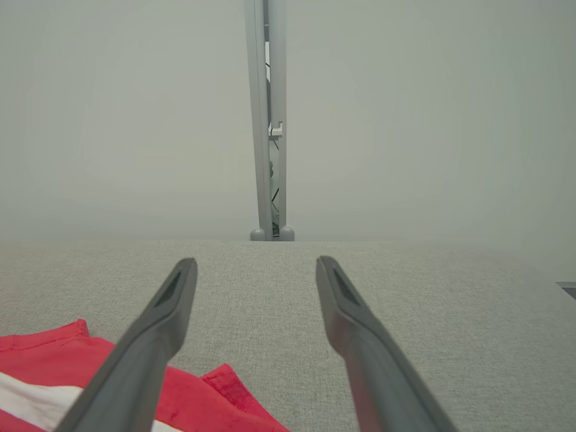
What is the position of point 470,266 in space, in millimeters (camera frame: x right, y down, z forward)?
(239, 68, 410)

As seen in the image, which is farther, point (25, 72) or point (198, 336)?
point (25, 72)

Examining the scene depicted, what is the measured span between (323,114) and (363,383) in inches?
25.81

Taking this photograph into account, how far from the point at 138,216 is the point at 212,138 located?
29.3cm

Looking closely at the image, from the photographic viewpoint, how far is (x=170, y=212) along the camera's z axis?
2.432 feet

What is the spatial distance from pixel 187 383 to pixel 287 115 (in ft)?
1.929

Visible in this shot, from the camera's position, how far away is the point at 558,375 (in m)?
0.254

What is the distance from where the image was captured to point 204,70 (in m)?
0.617

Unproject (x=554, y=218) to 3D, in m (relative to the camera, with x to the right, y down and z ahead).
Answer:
(0.642, 0.008, 0.769)

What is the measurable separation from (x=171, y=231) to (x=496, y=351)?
707mm

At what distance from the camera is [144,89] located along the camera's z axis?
2.044 feet

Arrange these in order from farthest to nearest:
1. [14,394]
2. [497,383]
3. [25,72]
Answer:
[25,72]
[497,383]
[14,394]

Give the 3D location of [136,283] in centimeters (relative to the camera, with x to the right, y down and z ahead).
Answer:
(-19.2, 8.5, 34.8)

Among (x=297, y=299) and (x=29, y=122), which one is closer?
(x=297, y=299)

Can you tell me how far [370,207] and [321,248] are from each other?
34.3cm

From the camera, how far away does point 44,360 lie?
7.35 inches

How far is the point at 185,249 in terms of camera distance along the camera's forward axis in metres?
0.442

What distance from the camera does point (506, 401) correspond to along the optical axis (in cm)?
22.8

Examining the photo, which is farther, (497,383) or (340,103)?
(340,103)

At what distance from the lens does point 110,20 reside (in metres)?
0.569

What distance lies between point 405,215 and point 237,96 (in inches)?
19.19

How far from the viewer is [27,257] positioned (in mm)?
422

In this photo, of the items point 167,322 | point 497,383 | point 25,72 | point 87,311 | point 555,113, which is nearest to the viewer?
point 167,322
